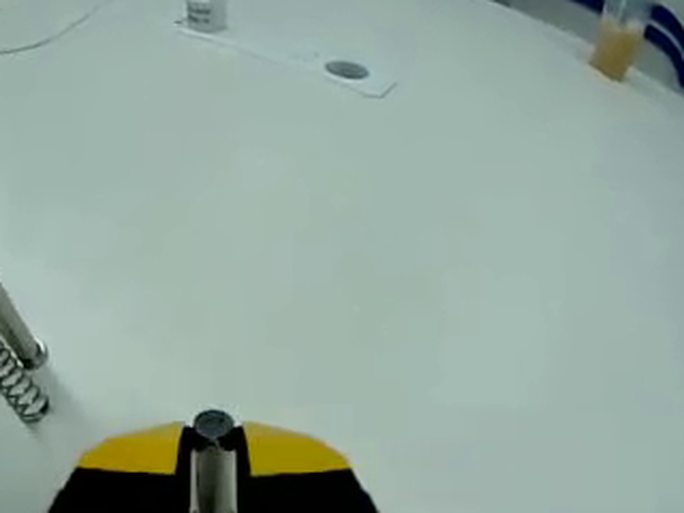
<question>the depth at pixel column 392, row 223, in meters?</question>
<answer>Estimated at 0.265 m.</answer>
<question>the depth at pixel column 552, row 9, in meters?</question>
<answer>Estimated at 1.572 m.</answer>
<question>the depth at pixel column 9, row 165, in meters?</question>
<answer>Estimated at 0.240 m.</answer>
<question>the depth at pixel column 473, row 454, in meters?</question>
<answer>Estimated at 0.178 m.</answer>
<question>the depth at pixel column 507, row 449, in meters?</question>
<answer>Estimated at 0.182 m.</answer>
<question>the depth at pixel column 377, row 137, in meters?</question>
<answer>Estimated at 0.325 m.</answer>
